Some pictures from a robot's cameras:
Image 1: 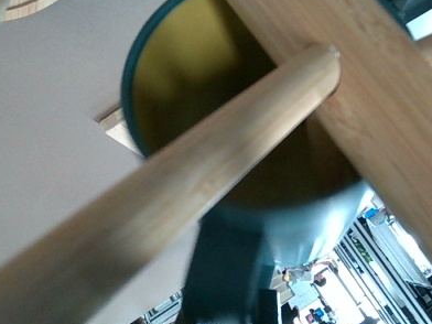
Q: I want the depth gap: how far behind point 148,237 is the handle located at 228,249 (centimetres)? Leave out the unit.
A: 6.0
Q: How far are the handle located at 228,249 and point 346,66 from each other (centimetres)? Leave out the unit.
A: 7.0
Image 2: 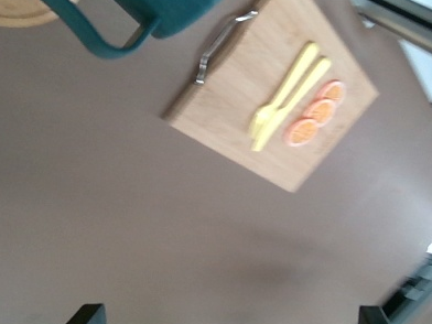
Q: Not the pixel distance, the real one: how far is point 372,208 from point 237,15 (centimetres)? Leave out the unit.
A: 71.3
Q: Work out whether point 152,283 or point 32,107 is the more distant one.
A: point 152,283
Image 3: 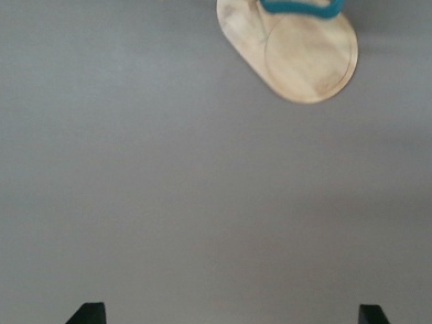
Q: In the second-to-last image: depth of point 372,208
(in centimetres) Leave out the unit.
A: 105.4
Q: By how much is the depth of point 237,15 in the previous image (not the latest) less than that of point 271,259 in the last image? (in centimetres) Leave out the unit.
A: 12.0
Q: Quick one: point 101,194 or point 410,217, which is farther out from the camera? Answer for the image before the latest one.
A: point 410,217
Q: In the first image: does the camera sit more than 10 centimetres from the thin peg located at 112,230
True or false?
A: False.
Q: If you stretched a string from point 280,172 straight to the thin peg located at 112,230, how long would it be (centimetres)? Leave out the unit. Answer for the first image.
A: 7.1
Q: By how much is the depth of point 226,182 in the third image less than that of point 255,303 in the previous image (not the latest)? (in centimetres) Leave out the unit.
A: 37.5
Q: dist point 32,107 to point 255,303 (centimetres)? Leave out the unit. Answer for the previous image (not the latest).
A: 73.1
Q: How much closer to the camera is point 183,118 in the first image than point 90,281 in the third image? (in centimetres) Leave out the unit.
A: 54.6
